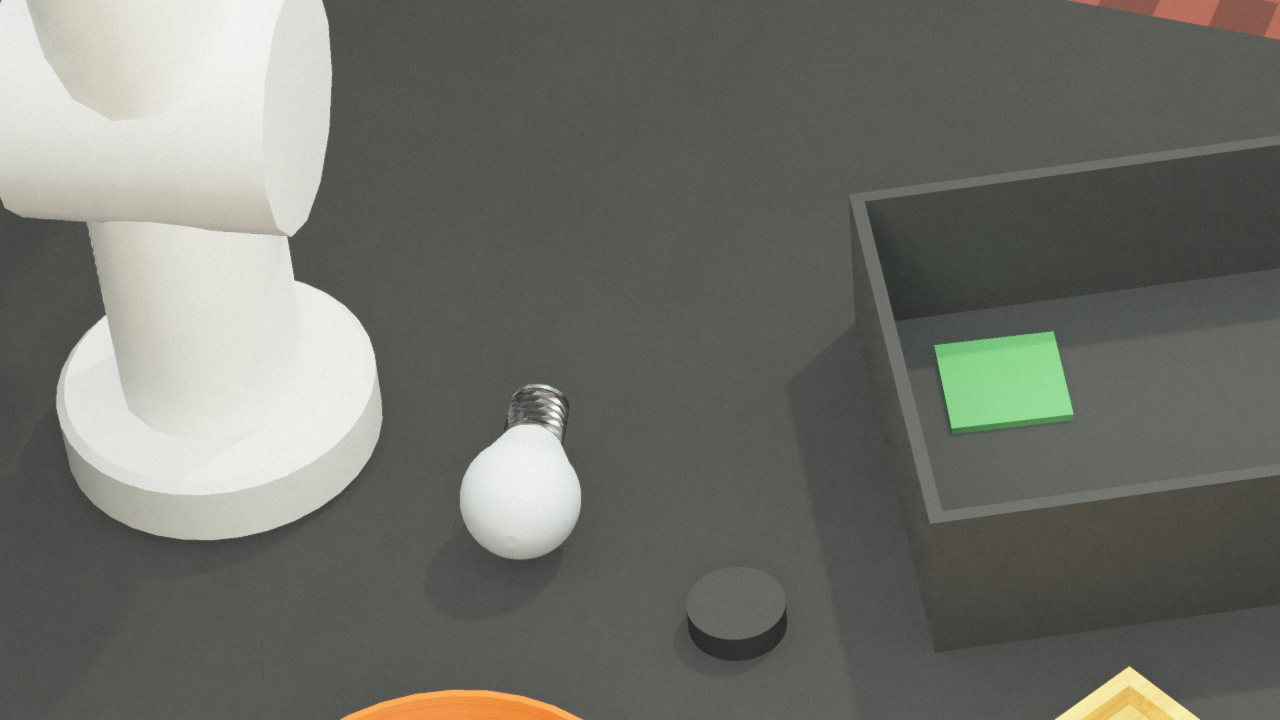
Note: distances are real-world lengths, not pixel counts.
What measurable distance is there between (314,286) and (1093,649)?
0.409 metres

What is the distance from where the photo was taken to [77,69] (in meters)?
1.699

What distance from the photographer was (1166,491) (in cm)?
172.6

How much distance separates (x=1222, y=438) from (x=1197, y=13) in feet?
4.164

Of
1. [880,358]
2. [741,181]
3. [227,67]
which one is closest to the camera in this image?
[227,67]

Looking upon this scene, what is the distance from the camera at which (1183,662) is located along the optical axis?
5.773ft

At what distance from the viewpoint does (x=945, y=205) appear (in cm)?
187.0

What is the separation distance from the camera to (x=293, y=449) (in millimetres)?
1834

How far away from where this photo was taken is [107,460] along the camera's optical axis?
6.029 ft

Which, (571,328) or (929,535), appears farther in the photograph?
(571,328)

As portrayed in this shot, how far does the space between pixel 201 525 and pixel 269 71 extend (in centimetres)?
22.6

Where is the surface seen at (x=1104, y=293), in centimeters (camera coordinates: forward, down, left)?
(191.6, -2.9, -20.3)

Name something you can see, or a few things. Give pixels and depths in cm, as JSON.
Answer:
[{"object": "tile", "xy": [1003, 382], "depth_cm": 187.5}, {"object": "cap", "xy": [736, 613], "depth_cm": 177.8}]

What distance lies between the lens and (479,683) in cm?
177.8

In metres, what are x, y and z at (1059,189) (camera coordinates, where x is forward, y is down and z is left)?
(1.872, -0.073, -0.180)

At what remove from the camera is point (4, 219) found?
2008 mm

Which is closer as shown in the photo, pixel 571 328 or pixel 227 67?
pixel 227 67

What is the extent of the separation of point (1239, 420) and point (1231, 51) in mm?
248
